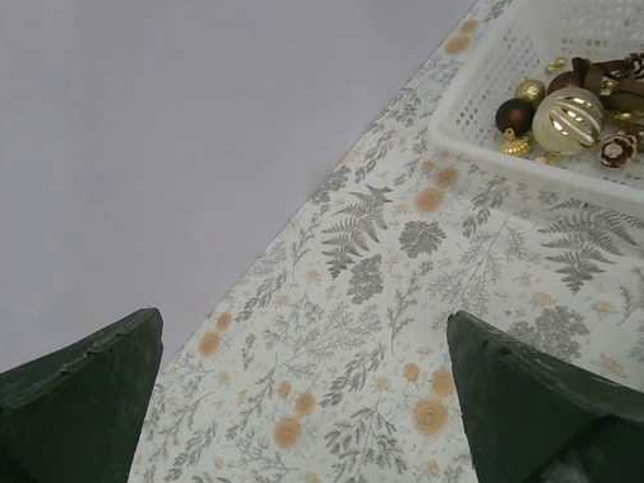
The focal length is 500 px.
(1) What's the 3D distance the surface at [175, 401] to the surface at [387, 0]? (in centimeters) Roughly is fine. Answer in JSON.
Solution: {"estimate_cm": 66}
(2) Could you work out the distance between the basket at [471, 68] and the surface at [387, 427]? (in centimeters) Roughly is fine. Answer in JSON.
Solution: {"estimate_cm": 44}
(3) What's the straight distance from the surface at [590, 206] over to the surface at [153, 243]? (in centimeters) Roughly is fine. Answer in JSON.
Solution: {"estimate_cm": 54}
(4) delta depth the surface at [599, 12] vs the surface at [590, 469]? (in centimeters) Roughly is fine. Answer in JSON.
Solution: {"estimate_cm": 53}
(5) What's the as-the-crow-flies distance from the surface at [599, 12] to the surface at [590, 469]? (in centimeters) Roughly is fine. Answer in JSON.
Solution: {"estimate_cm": 68}
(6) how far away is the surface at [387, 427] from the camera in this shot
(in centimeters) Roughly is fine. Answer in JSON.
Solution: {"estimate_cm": 55}
